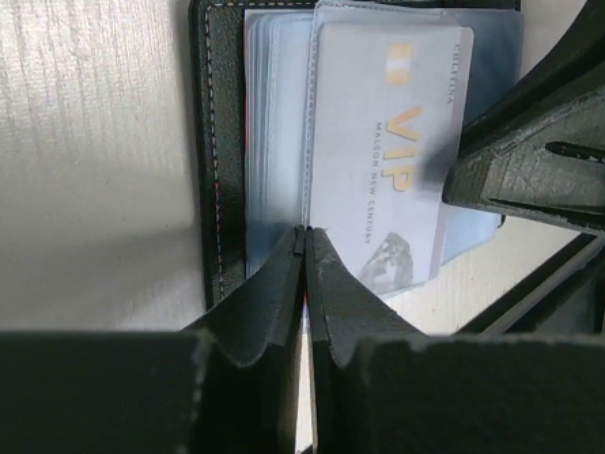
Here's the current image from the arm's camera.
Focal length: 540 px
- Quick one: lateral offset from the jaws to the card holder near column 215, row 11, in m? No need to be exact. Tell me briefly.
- Approximately 0.02 metres left.
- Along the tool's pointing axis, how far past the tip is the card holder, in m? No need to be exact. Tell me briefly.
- Around 0.03 metres to go.
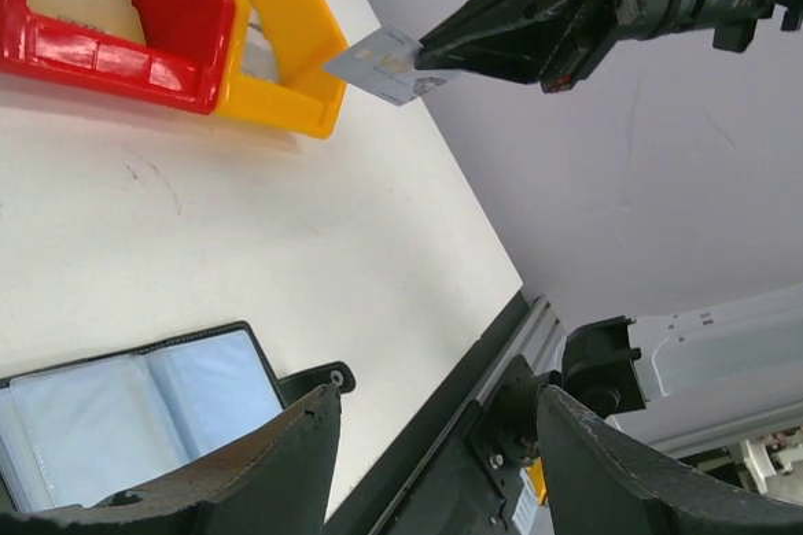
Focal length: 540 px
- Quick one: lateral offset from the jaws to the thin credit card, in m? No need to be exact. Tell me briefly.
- Approximately 0.04 metres left.
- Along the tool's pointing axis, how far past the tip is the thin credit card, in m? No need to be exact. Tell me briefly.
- Around 0.25 metres to go.
